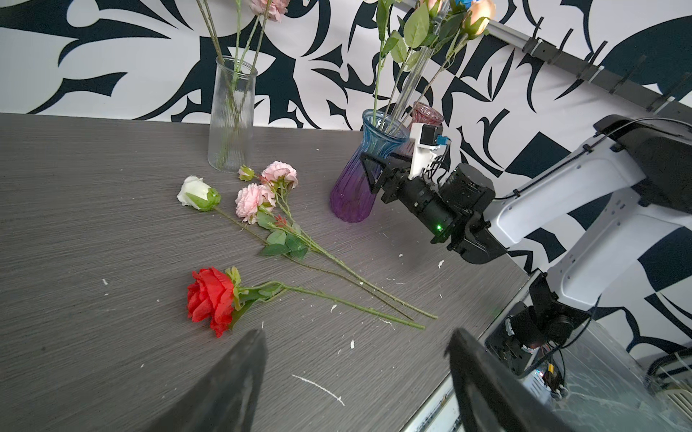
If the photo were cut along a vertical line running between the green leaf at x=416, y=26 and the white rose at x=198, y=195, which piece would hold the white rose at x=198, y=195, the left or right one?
left
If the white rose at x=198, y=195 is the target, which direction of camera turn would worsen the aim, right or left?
right
